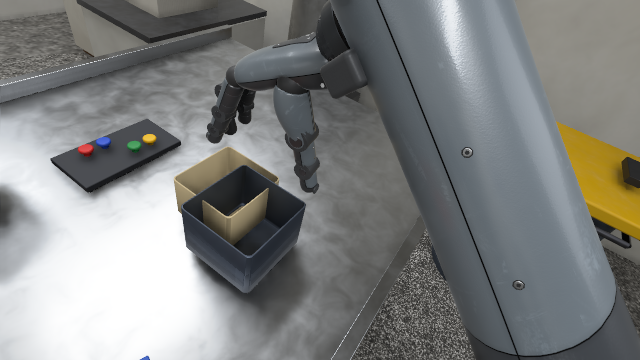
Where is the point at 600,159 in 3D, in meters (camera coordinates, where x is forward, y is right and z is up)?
(1.374, 1.140, 0.083)

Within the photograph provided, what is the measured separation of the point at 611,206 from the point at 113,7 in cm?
223.7

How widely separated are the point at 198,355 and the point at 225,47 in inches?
41.64

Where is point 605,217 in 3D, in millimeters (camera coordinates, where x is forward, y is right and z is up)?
(1137, 961, -126)

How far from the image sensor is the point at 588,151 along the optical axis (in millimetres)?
1404

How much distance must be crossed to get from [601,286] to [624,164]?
1.581 meters

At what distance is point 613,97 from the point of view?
177.1cm

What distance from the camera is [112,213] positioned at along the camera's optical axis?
0.637 m

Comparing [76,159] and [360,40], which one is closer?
[360,40]

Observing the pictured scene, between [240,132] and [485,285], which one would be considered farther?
[240,132]

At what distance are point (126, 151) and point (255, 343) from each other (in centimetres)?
49.7

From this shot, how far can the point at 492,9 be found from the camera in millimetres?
123

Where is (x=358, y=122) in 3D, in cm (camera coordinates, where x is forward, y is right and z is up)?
(103.5, 11.8, 17.6)

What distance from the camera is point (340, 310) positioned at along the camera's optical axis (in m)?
0.584

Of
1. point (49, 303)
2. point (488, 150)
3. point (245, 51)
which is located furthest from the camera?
point (245, 51)

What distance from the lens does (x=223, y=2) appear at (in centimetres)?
196.1

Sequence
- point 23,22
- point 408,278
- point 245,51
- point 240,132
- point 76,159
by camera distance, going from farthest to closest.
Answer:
point 23,22 > point 408,278 > point 245,51 > point 240,132 > point 76,159

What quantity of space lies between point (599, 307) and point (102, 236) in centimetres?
68.2

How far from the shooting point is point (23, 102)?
31.94 inches

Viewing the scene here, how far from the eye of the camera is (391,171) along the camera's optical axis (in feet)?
2.925

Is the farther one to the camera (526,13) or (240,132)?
(526,13)

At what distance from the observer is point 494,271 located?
0.135m

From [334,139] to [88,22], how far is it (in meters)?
1.585
